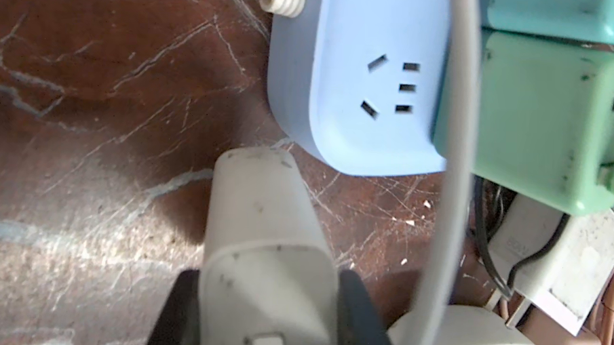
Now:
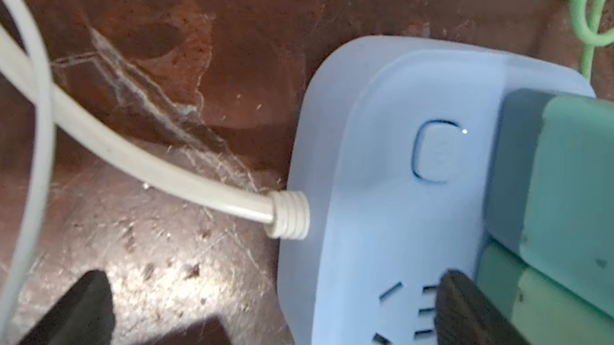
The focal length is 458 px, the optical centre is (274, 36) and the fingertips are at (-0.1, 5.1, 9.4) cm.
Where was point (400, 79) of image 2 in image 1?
out of view
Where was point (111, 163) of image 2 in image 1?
out of view
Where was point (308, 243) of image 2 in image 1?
[303, 19]
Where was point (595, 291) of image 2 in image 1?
[553, 19]
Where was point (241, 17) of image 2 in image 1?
out of view
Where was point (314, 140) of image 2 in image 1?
out of view
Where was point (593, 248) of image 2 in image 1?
out of view
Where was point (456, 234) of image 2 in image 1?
[433, 18]
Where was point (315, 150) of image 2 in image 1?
out of view
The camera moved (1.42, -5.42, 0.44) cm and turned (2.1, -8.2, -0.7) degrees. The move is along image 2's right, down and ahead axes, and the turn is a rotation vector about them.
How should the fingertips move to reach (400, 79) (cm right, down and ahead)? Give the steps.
Match in image 1: out of view, so can't triangulate
Depth ≈ 11.7 cm
Right of the camera = (x − centre x) × depth / focal length = (400 − 274) × 11.7 / 458 = 3.2 cm
Down from the camera = (y − centre y) × depth / focal length = (79 − 36) × 11.7 / 458 = 1.1 cm
Offset = (right, down, depth) − fingertips = (3.2, 1.1, 11.7) − (-0.1, 5.1, 9.4) = (3.3, -4.0, 2.3) cm
Would closing now pinch that exact spot? no
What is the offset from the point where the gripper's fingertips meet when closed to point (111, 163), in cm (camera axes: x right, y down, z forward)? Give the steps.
Match in image 1: out of view, so can't triangulate
Depth ≈ 11.4 cm
Right of the camera ≈ -4.1 cm
Down from the camera ≈ 2.9 cm
Offset = (right, down, depth) − fingertips = (-4.1, 2.9, 11.4) − (-0.1, 5.1, 9.4) = (-4.0, -2.2, 2.0) cm
Would closing now pinch that exact spot? no
